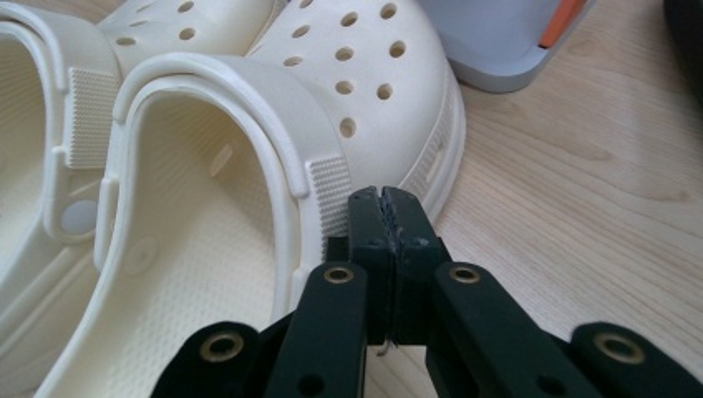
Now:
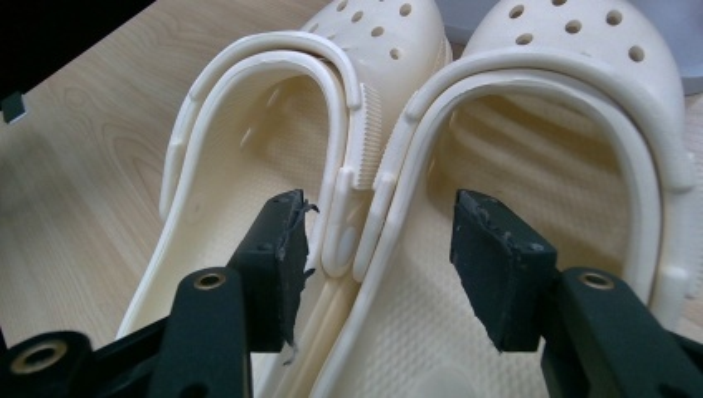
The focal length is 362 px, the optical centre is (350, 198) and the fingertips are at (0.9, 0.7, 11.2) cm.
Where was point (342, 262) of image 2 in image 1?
[76, 231]
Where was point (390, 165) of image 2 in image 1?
[112, 165]
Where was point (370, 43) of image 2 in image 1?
[169, 19]
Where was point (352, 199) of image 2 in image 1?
[72, 177]
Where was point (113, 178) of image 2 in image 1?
out of view
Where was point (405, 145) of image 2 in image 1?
[118, 145]
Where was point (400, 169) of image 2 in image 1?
[119, 170]
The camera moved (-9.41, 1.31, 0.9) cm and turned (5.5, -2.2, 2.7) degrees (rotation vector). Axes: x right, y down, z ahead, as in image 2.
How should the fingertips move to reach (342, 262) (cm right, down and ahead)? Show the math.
Same point in image 1: (76, 231)
Lens distortion: small
Corrected for the turn = (76, 231) rotated by (-5.5, 2.2, -2.7) degrees = (96, 278)
Shift in x = 96 − 342 = -246 px
Pixels from centre = 96 − 350 = -254 px
Depth = (focal length × move right − pixels from centre × move ahead) / shift = (362 × (-9.41) − (-254) × 0.9) / (-246) = (-3406.42 − (-228.6)) / (-246) = -3177.82 / (-246) = 12.9 cm
Right of the camera = (x − centre x) × depth / focal length = (342 − 350) × 12.9 / 362 = -0.3 cm
Down from the camera = (y − centre y) × depth / focal length = (262 − 198) × 12.9 / 362 = 2.3 cm
From the fingertips = (right, down, depth) − fingertips = (-0.3, 2.3, 12.9) − (0.9, 0.7, 11.2) = (-1.2, 1.6, 1.7) cm
Between the fingers? no
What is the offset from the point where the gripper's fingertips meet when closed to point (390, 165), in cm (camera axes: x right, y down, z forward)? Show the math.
Same point in image 1: (112, 165)
Lens distortion: small
Corrected for the turn = (112, 165) rotated by (-5.5, 2.2, -2.7) degrees = (132, 211)
Shift in x = 132 − 390 = -258 px
Pixels from centre = 132 − 350 = -218 px
Depth = (focal length × move right − pixels from centre × move ahead) / shift = (362 × (-9.41) − (-218) × 0.9) / (-258) = (-3406.42 − (-196.2)) / (-258) = -3210.22 / (-258) = 12.4 cm
Right of the camera = (x − centre x) × depth / focal length = (390 − 350) × 12.4 / 362 = 1.4 cm
Down from the camera = (y − centre y) × depth / focal length = (165 − 198) × 12.4 / 362 = -1.1 cm
From the fingertips = (right, down, depth) − fingertips = (1.4, -1.1, 12.4) − (0.9, 0.7, 11.2) = (0.5, -1.8, 1.2) cm
Between the fingers? no
